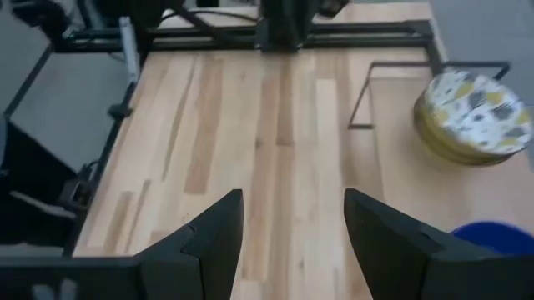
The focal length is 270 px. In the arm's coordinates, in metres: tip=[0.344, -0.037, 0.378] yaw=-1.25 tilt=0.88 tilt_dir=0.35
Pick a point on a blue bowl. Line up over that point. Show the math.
Blue bowl: at (499, 237)
Spot straight below the gripper: (283, 278)
Offset right in the picture ~ 0.218 m
Offset up in the picture ~ 0.023 m
Picture right, in the arm's axes = (cos(yaw), sin(yaw)) = (cos(-1.25), sin(-1.25)) = (0.315, -0.949)
Picture up, in the arm's axes = (-sin(yaw), cos(yaw)) = (0.949, 0.315)
Move = offset right * picture right + offset up * picture up = 0.218 * (0.315, -0.949) + 0.023 * (0.949, 0.315) = (0.090, -0.200) m
New position = tip + move = (0.344, -0.037) + (0.090, -0.200) = (0.434, -0.237) m
Distance to move = sqrt(0.090**2 + (-0.200)**2) = 0.219 m
Lined up already (within 0.02 m)? 0.219 >= 0.02, so no
